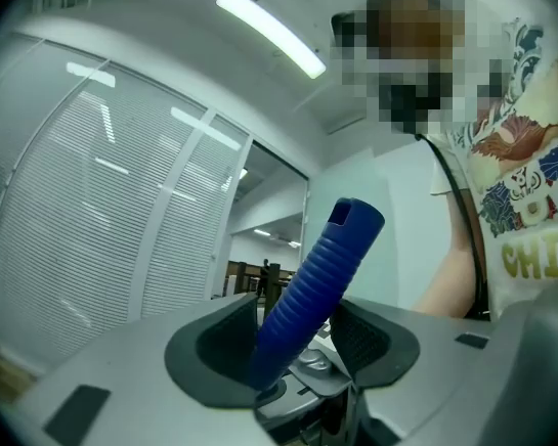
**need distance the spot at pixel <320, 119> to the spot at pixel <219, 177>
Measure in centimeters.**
237.2 cm

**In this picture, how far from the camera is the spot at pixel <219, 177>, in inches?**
48.9 in

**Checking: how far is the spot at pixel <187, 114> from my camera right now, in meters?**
1.101 m

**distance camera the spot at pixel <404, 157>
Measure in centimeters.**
130.0 cm

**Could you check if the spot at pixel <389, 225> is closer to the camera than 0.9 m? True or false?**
false

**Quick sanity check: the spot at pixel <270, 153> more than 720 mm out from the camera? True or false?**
true

